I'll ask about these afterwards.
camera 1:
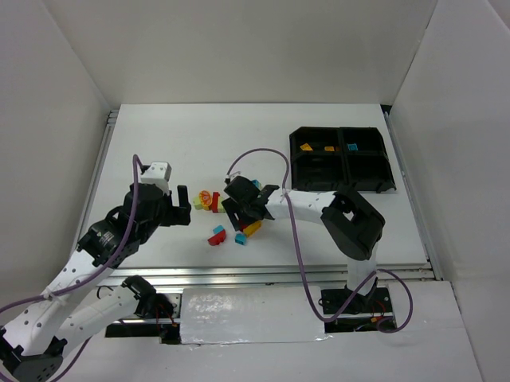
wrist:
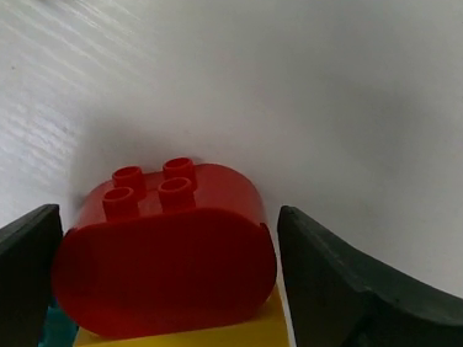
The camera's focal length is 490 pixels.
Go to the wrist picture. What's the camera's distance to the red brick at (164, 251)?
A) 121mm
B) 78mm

A) 121mm

